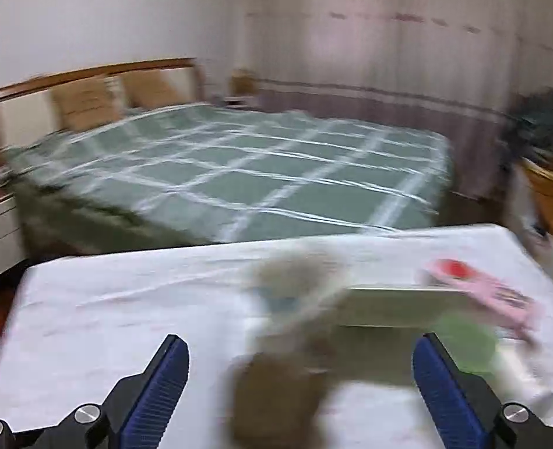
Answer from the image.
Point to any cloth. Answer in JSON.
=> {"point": [125, 299]}
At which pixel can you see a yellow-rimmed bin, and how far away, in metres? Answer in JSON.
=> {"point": null, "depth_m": null}
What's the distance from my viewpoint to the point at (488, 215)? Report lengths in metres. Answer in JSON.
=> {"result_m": 2.42}
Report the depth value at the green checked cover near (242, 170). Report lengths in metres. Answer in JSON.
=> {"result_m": 1.32}
